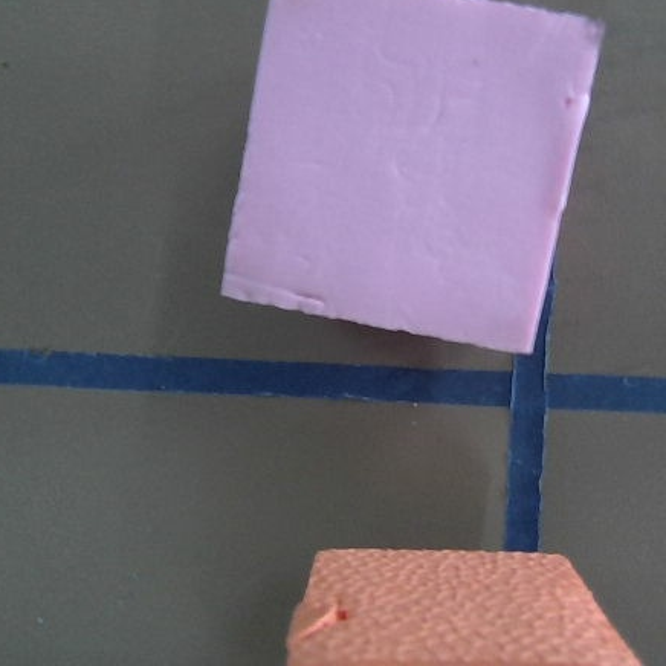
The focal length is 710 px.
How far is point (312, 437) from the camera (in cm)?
19.3
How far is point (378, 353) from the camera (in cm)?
19.0
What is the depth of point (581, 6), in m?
0.184
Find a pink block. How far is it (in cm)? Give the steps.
Position in the image: (419, 112)
Edge pixels: (250, 127), (566, 188)
Apparent size = sqrt((566 - 250)**2 + (188 - 127)**2) = 322 px
Physical size ~ 6.0 cm
Depth = focal length * physical size / apparent size = 710 * 6.0 / 322 = 13.2 cm
